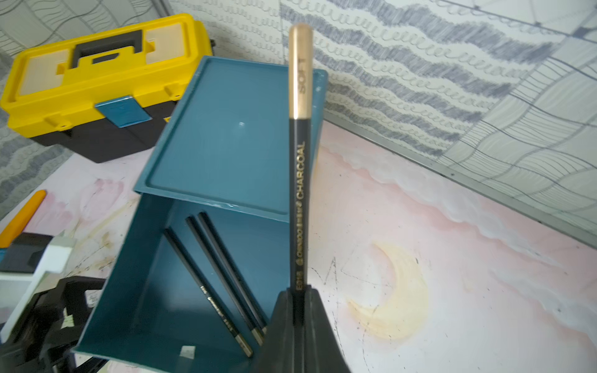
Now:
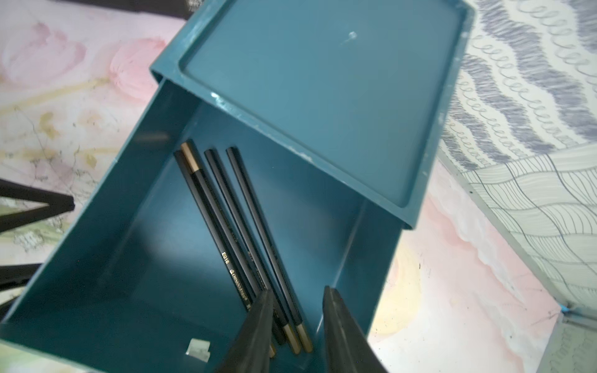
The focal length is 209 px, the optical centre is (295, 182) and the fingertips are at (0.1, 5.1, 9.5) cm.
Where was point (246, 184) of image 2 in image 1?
[211, 237]
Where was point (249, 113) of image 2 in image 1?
[193, 195]
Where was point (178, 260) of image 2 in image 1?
[177, 302]
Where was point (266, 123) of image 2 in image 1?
[204, 197]
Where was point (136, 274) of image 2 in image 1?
[152, 317]
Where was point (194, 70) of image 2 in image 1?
[156, 183]
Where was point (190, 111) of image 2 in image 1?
[170, 204]
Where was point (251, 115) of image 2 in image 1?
[195, 196]
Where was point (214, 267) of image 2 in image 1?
[202, 302]
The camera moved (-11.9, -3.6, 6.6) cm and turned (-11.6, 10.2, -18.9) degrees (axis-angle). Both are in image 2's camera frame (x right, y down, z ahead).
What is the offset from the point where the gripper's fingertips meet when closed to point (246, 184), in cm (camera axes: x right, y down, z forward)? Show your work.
In image 1: (211, 237)
Lens distortion: small
Corrected for the turn = (211, 237) rotated by (11.6, -10.2, 18.9) degrees = (159, 159)
Parallax in x = 159 - 246 = -87 px
Pixels from centre = 159 - 295 = -136 px
Depth = (focal length × move right - pixels from centre × move ahead) / parallax = (209 × (-11.9) - (-136) × 6.6) / (-87) = (-2487.1 - (-897.6)) / (-87) = -1589.5 / (-87) = 18.3 cm
Right of the camera = (x - centre x) × depth / focal length = (246 - 295) × 18.3 / 209 = -4.3 cm
Down from the camera = (y - centre y) × depth / focal length = (184 - 182) × 18.3 / 209 = 0.2 cm
From the fingertips = (right, down, depth) - fingertips = (-4.3, 0.2, 18.3) - (0.1, 5.1, 9.5) = (-4.4, -4.9, 8.8) cm
Would closing now pinch that exact spot? no
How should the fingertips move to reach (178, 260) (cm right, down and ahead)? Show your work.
In image 1: (177, 302)
Lens distortion: small
Corrected for the turn = (177, 302) rotated by (11.6, -10.2, 18.9) degrees = (105, 212)
Parallax in x = 105 - 178 = -73 px
Pixels from centre = 105 - 295 = -190 px
Depth = (focal length × move right - pixels from centre × move ahead) / parallax = (209 × (-11.9) - (-190) × 6.6) / (-73) = (-2487.1 - (-1254)) / (-73) = -1233.1 / (-73) = 16.9 cm
Right of the camera ≈ -9.4 cm
Down from the camera ≈ 6.0 cm
From the fingertips = (right, down, depth) - fingertips = (-9.4, 6.0, 16.9) - (0.1, 5.1, 9.5) = (-9.5, 0.9, 7.4) cm
Would closing now pinch that exact spot? no
